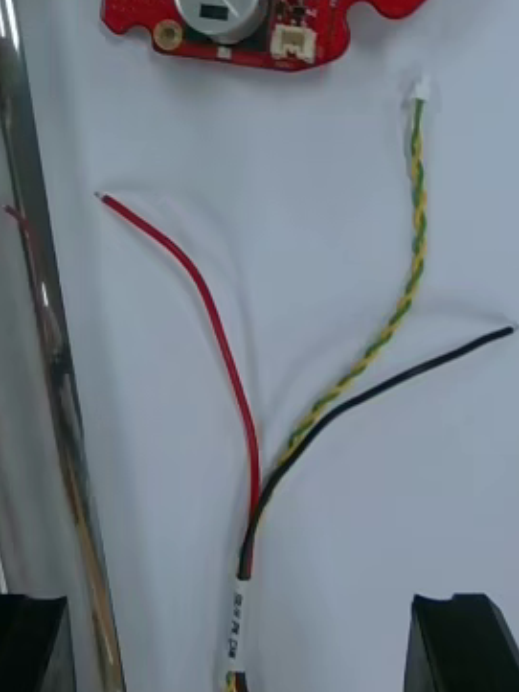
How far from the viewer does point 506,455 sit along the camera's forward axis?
0.598 ft

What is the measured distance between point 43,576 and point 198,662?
5.1 centimetres

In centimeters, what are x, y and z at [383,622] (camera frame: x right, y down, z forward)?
(3.0, 6.6, 19.3)

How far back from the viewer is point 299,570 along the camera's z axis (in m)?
0.187

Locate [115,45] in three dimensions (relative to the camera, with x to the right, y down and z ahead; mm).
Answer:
(-30, -63, 151)

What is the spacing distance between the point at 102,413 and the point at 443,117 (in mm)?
100

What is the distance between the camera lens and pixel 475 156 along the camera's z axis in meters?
0.162

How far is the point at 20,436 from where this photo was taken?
0.514 feet

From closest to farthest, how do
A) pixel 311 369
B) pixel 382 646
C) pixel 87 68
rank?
1. pixel 87 68
2. pixel 311 369
3. pixel 382 646

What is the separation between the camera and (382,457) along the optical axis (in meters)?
0.180

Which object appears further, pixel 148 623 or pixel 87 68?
pixel 148 623

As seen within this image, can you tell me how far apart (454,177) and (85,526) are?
11.4 centimetres

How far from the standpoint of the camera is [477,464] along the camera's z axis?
182 millimetres

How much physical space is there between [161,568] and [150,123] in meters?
0.103

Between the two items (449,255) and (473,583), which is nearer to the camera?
(449,255)

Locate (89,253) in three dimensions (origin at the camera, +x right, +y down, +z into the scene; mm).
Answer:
(-37, -20, 163)

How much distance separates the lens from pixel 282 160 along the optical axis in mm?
160

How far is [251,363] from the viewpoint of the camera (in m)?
0.172

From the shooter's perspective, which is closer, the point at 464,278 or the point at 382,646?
the point at 464,278

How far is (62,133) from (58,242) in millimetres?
24

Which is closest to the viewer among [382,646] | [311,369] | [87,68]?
[87,68]

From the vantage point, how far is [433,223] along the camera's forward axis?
0.543 feet

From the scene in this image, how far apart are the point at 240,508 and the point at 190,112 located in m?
0.091
